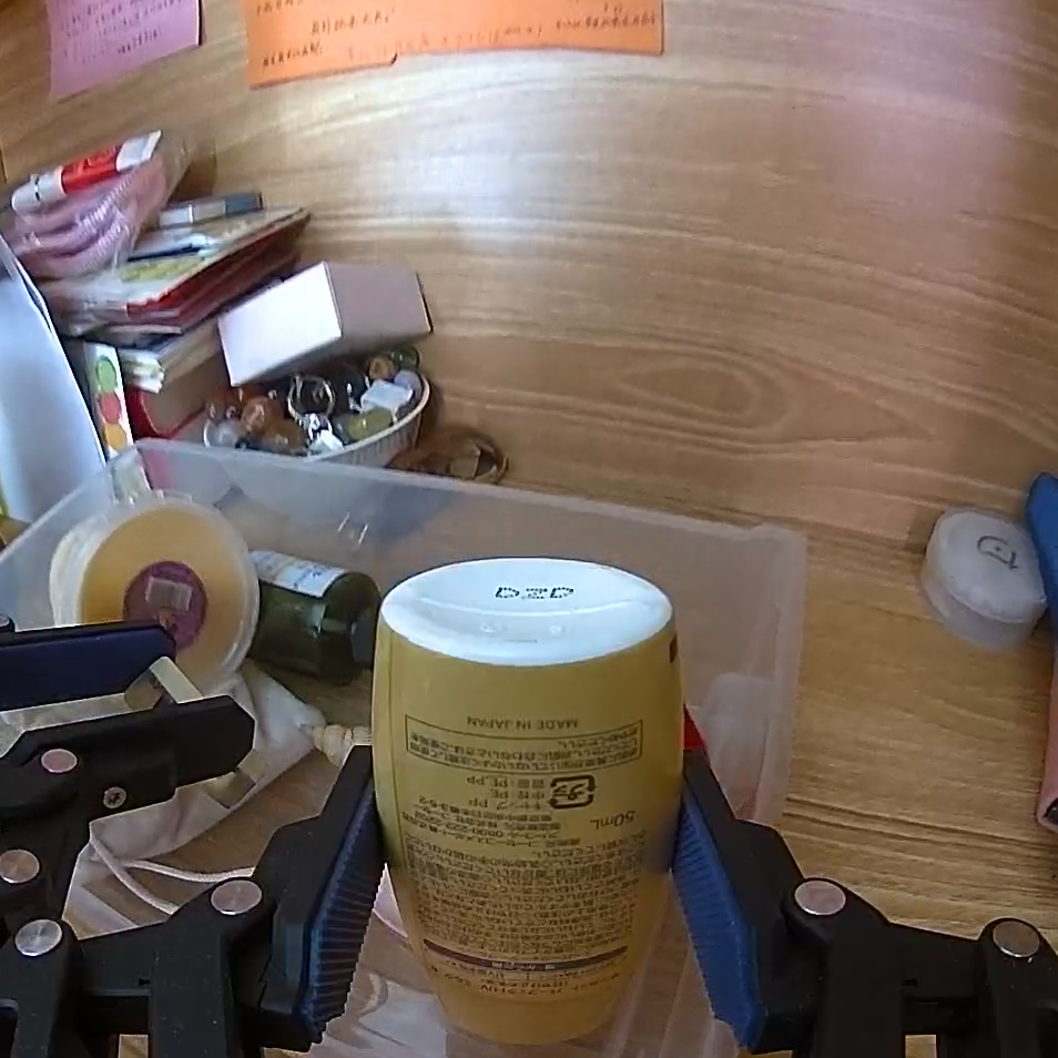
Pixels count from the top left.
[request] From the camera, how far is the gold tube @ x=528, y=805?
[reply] Somewhere near 89 millimetres.
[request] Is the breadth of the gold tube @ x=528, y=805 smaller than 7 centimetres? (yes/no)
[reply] Yes.
